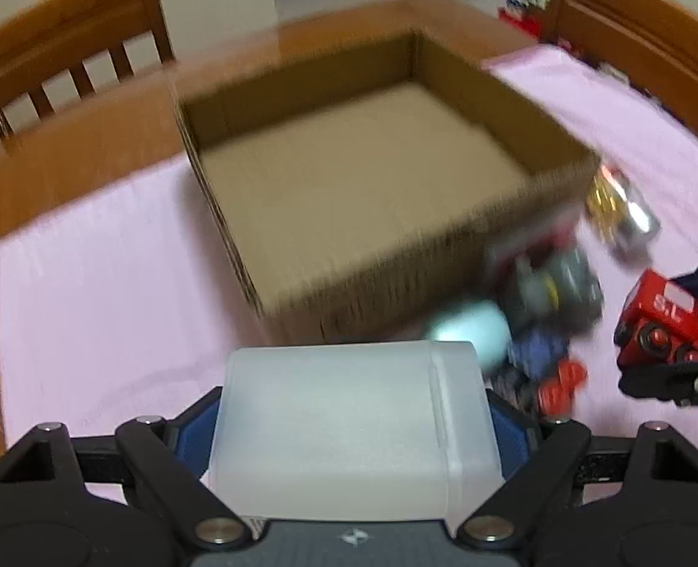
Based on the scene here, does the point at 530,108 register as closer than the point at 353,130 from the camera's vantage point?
Yes

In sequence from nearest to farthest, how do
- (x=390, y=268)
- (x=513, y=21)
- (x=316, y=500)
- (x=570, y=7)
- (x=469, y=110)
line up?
(x=316, y=500) → (x=390, y=268) → (x=469, y=110) → (x=570, y=7) → (x=513, y=21)

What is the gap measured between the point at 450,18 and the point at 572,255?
491 mm

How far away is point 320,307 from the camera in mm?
232

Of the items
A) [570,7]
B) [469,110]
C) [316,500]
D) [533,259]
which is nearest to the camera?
[316,500]

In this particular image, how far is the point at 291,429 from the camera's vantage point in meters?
0.114

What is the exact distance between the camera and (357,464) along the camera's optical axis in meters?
0.107

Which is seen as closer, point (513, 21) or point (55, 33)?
point (55, 33)

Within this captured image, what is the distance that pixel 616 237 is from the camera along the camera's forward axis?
12.33 inches

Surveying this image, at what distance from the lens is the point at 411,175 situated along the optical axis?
1.169ft

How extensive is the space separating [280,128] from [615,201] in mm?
300

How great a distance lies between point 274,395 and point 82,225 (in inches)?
13.49

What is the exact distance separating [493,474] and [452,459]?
0.037ft

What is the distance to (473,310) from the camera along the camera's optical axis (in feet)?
0.906

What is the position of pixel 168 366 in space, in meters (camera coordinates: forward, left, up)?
(0.284, 0.119, -0.055)

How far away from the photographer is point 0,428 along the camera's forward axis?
0.256 metres

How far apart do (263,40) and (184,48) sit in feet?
5.313

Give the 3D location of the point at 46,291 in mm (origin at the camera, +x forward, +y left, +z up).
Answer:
(326, 254, -6)

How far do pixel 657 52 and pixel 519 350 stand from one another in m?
0.537

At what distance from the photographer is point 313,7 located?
248.2 cm

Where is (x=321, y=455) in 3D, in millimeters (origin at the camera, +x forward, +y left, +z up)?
(109, 7, -43)

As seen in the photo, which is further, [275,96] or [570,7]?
[570,7]

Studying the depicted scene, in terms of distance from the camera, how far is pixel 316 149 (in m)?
0.386
